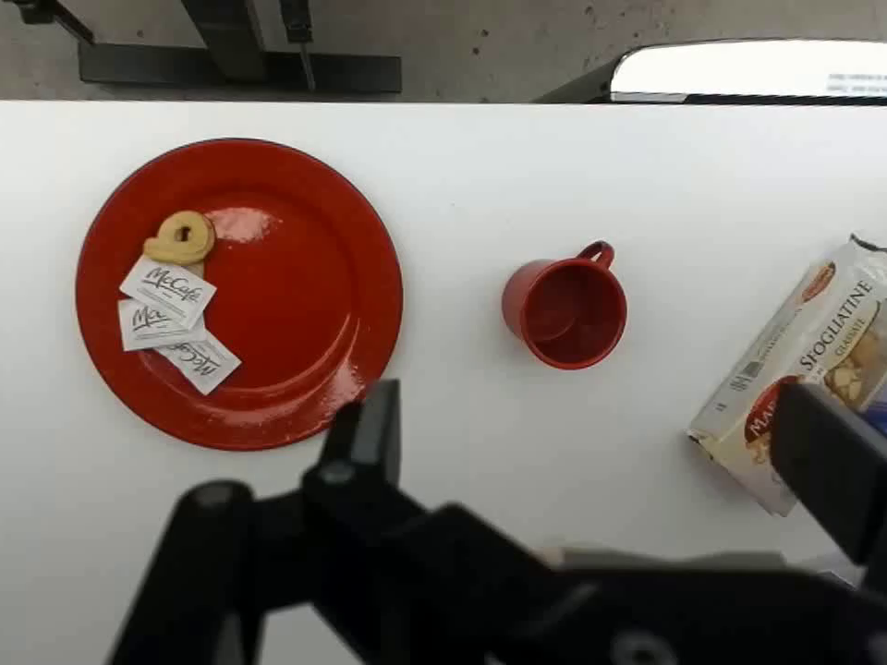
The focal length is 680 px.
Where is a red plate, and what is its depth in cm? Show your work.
Position in the image: (297, 286)
Edge pixels: (121, 400), (352, 184)
Apparent span = √((352 − 121)² + (400 − 184)²) = 316 px
Real span ≈ 25.9 cm
Distance from the camera = focal length × real span / apparent span = 680 × 25.9 / 316 = 55.7 cm
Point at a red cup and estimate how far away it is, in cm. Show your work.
Position in the image: (565, 313)
Edge pixels: (511, 329), (625, 294)
Apparent span = √((625 − 511)² + (329 − 294)²) = 119 px
Real span ≈ 10.1 cm
Distance from the camera = focal length × real span / apparent span = 680 × 10.1 / 119 = 57.7 cm
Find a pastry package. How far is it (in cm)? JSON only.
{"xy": [816, 369], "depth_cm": 60.6}
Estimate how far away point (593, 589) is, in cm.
8.4
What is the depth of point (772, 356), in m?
0.64
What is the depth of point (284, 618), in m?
0.62
